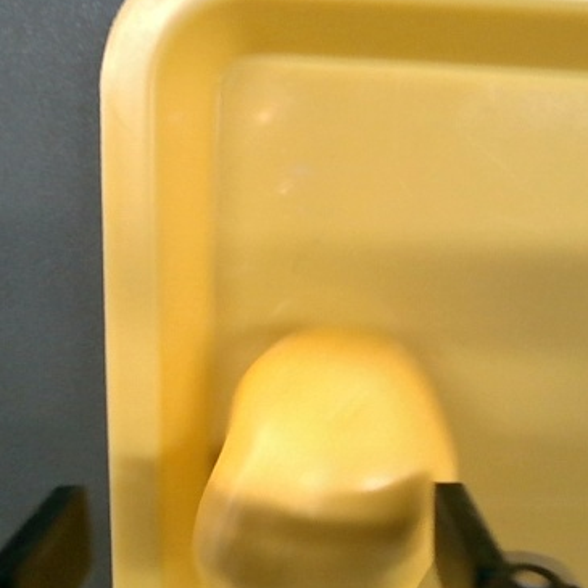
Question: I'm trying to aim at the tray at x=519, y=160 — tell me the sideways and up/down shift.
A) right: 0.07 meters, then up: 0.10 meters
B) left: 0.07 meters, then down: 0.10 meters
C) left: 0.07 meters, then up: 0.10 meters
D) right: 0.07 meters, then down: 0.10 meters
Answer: A

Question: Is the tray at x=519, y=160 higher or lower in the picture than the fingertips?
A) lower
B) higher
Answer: B

